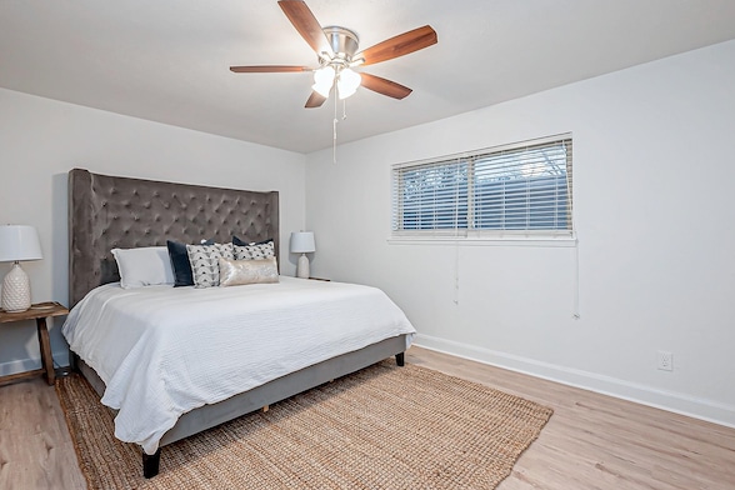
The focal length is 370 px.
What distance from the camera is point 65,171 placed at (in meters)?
3.26

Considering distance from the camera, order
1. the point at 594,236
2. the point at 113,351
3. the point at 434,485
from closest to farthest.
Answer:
the point at 434,485
the point at 113,351
the point at 594,236

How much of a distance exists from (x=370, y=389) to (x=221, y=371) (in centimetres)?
118

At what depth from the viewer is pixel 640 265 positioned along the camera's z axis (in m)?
2.56

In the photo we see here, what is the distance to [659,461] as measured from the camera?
1897 millimetres

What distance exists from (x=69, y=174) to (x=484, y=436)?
3839 millimetres

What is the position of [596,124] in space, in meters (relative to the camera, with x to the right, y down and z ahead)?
(1.71, -0.90, 2.73)

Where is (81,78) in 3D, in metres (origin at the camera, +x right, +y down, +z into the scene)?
(-2.10, -1.23, 2.72)

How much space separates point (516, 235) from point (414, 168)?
4.42 feet

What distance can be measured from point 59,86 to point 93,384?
2.27 meters

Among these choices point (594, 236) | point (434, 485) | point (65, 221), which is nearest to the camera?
point (434, 485)

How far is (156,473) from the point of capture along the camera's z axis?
1.79 meters

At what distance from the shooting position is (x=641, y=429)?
2211mm

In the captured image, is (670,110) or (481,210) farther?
(481,210)

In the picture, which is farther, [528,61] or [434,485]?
[528,61]

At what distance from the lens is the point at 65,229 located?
3275 mm

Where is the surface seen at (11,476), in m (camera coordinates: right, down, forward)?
(-1.67, 1.09, 1.78)

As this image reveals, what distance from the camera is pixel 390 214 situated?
4.15m

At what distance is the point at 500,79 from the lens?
2747 mm

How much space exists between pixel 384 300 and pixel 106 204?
2.62 meters

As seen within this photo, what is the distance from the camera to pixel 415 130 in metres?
3.89

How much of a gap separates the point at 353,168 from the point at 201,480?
350 cm

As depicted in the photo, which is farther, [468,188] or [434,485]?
[468,188]
